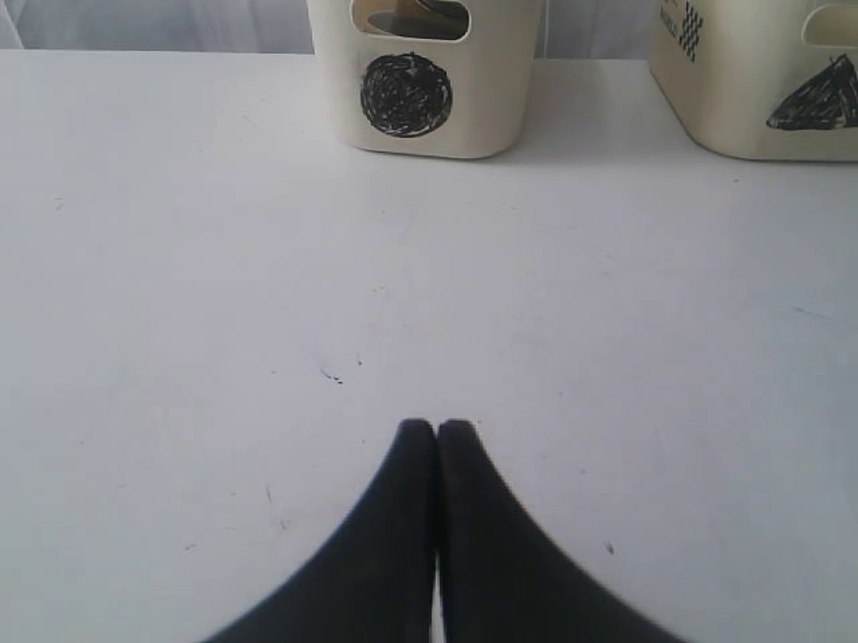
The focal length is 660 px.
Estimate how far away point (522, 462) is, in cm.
28.9
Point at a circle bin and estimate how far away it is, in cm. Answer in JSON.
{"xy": [426, 77], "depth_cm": 45.2}
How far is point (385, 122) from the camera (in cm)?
48.1
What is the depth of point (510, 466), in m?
0.288
